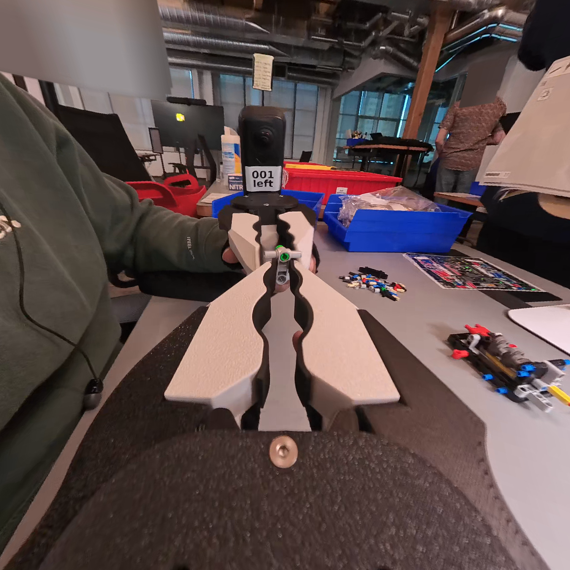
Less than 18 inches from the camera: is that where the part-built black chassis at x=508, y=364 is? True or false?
True.
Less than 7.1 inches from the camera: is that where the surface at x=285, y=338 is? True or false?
False.
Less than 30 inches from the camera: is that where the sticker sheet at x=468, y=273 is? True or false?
True.
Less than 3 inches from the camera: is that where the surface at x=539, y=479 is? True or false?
False.
